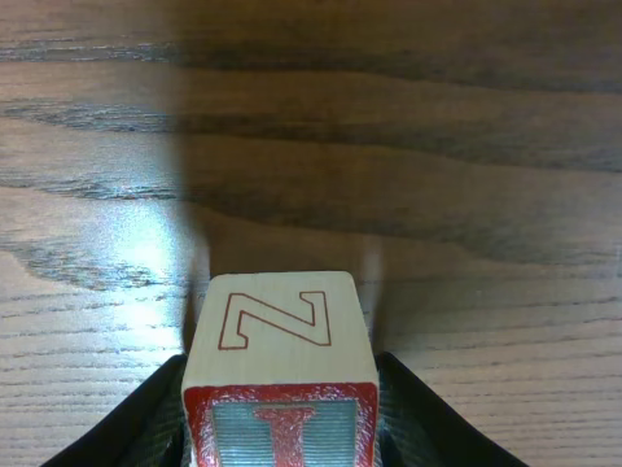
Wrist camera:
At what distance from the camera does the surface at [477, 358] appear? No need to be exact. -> 0.10 m
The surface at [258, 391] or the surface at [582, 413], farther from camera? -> The surface at [582, 413]
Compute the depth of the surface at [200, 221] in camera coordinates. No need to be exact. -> 0.08 m
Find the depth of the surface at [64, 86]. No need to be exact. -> 0.07 m
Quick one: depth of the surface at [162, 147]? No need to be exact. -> 0.07 m
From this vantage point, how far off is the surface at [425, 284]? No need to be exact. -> 0.09 m
